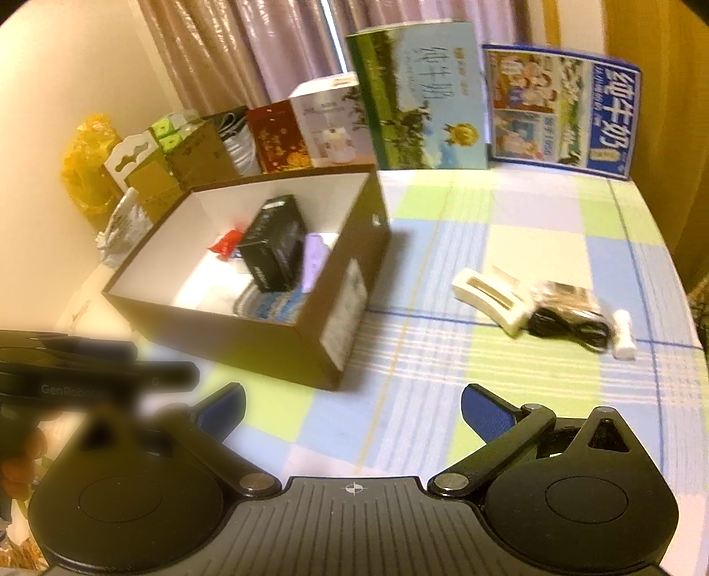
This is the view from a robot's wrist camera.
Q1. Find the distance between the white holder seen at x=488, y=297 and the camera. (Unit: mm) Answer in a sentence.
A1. The scene depth at the white holder seen at x=488, y=297 is 331 mm.

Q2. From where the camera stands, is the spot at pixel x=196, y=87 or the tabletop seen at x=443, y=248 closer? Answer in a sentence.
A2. Of the two, the spot at pixel x=196, y=87 and the tabletop seen at x=443, y=248, the one nearest the camera is the tabletop seen at x=443, y=248.

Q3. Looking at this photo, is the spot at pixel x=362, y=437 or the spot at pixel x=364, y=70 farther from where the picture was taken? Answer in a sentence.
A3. Of the two, the spot at pixel x=362, y=437 and the spot at pixel x=364, y=70, the farther is the spot at pixel x=364, y=70.

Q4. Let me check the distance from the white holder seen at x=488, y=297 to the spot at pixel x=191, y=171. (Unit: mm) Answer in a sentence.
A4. Taking depth into account, the white holder seen at x=488, y=297 and the spot at pixel x=191, y=171 are 1229 mm apart.

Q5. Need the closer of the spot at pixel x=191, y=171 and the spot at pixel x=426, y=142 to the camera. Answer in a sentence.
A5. In the comparison between the spot at pixel x=191, y=171 and the spot at pixel x=426, y=142, the closer to the camera is the spot at pixel x=426, y=142.

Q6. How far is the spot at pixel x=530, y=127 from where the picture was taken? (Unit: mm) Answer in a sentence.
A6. The spot at pixel x=530, y=127 lies at roughly 460 mm from the camera.

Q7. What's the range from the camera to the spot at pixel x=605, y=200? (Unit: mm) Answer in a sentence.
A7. The spot at pixel x=605, y=200 appears at a camera distance of 416 mm.

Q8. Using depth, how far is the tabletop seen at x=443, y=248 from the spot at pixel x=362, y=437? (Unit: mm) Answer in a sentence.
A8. Measured in 3D, the distance from the tabletop seen at x=443, y=248 to the spot at pixel x=362, y=437 is 267 mm.

